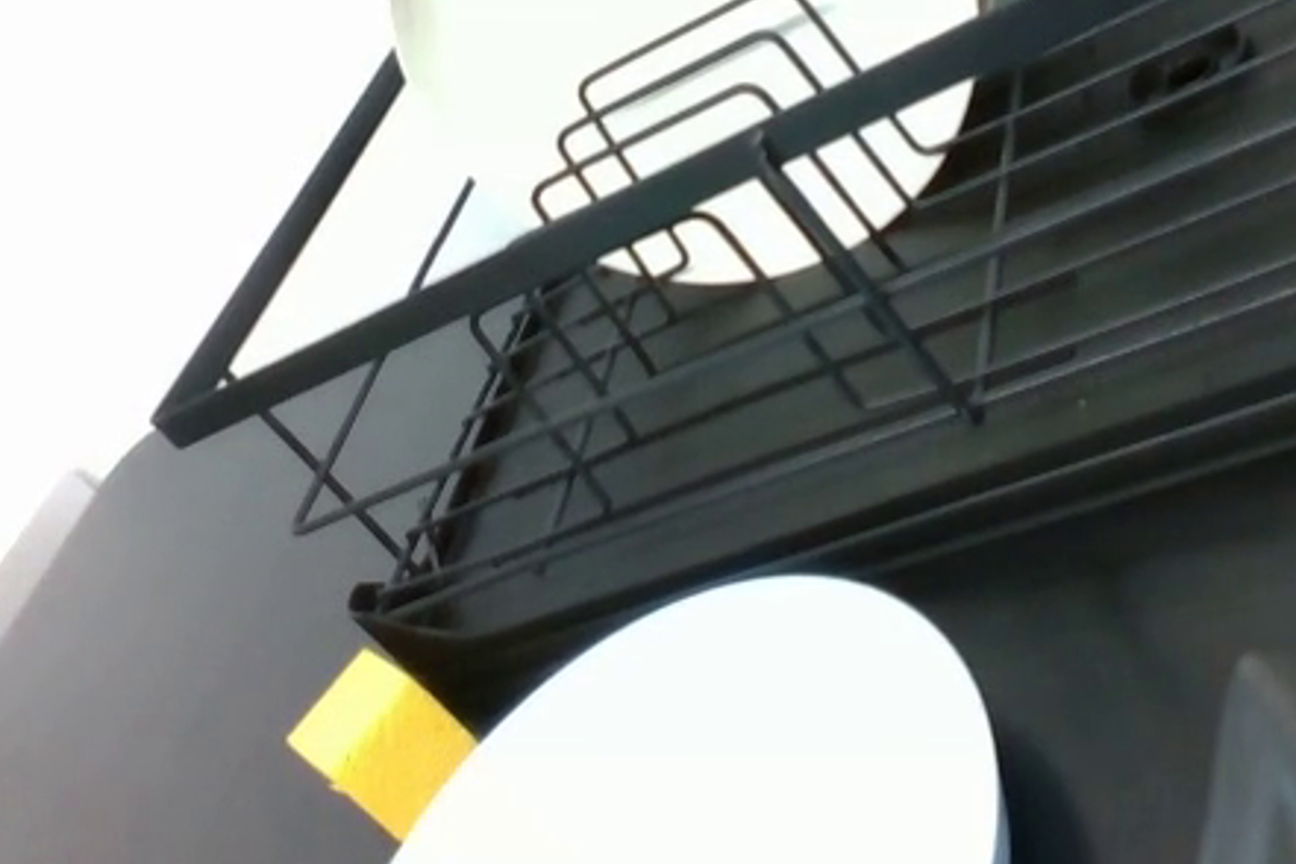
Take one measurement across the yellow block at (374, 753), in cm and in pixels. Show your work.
Real size ≈ 3.6 cm
Edge pixels: (341, 793), (424, 694)
Size in pixels = √((424 − 341)² + (793 − 694)²) = 129 px
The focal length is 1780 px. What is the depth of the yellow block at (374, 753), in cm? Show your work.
Distance from the camera = focal length × real size ÷ size in pixels = 1780 × 3.6 ÷ 129 = 49.7 cm
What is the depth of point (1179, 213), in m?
0.49
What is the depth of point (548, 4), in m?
0.57
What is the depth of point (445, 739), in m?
0.53
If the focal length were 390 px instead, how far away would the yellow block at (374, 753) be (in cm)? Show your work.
Distance from the camera = focal length × real size ÷ size in pixels = 390 × 3.6 ÷ 129 = 10.9 cm
